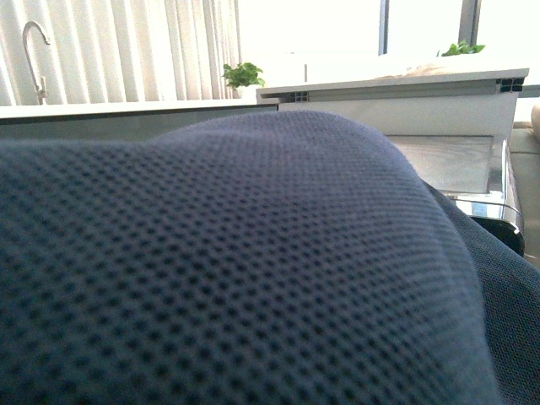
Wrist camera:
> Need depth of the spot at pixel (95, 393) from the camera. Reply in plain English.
47 mm or so.
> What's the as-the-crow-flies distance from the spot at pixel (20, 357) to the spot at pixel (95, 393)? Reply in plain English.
Close to 12 mm.
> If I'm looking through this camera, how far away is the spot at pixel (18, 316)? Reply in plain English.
Estimated at 50 mm.
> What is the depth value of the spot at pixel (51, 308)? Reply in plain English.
Somewhere near 51 mm.
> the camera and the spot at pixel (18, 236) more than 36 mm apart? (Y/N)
Y
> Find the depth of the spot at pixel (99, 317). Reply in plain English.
The depth is 51 mm.
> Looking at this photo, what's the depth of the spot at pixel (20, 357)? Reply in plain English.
Roughly 48 mm.
